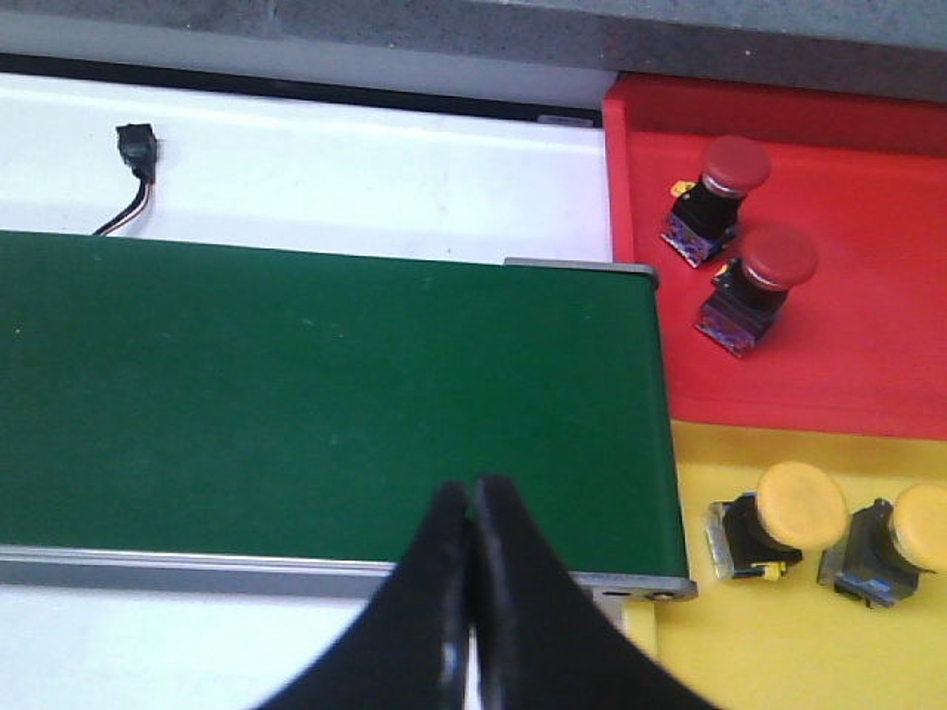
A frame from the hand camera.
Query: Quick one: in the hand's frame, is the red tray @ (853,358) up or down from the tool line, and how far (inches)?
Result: It's 3.5in down in the gripper's frame.
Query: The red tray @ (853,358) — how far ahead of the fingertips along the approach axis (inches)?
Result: About 11.6in.
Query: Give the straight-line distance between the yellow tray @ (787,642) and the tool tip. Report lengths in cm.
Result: It's 29.1cm.
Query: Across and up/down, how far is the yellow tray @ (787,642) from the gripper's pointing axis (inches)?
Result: Move 5.7in to the right and 7.2in down.
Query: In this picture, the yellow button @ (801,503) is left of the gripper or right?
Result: Right.
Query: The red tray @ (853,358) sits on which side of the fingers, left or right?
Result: Right, that's it.
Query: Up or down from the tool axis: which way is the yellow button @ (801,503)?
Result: The gripper should go down.
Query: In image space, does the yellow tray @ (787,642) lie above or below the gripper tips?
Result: In the picture, the yellow tray @ (787,642) is below the gripper tips.
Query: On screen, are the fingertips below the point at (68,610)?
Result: No.
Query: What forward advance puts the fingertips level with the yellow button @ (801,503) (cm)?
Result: I'd say 16.1cm.
